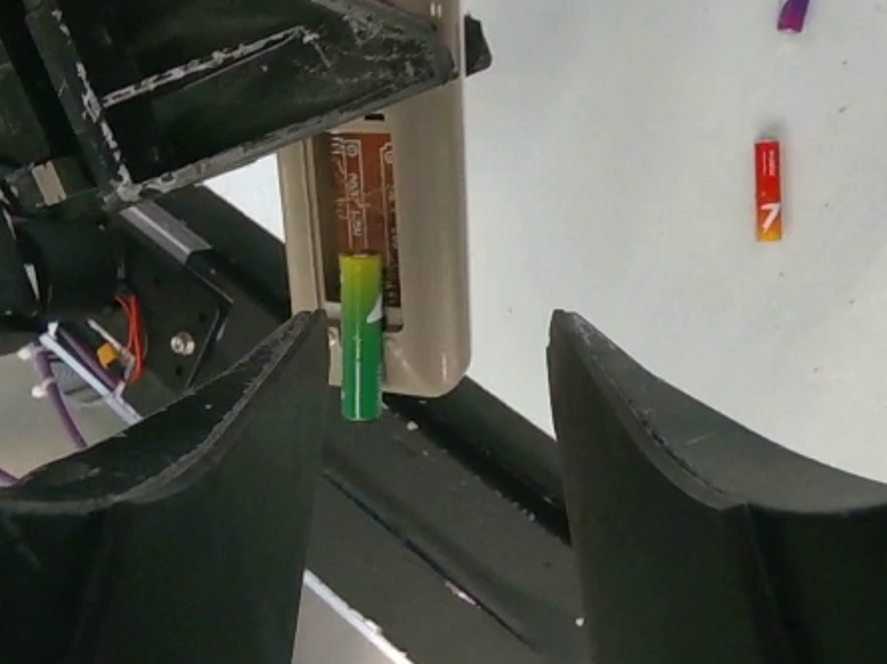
Query: Would shifting the red battery at (x=768, y=170) a little to the left in the picture bring it closer to the green battery at (x=361, y=270) there?
Result: yes
Query: Trading the positions of the green battery at (x=361, y=270) and the red battery at (x=768, y=170), which of them, the red battery at (x=768, y=170) or the green battery at (x=361, y=270), moves to the right?
Result: the green battery
Query: With depth measured from the camera, does `depth(the red battery at (x=768, y=170)) > depth(the green battery at (x=361, y=270))` hold?
Result: yes
Query: Suppose a sound pulse were emitted from the camera. Which would it hit later, the red battery at (x=768, y=170) or the green battery at (x=361, y=270)?
Result: the red battery
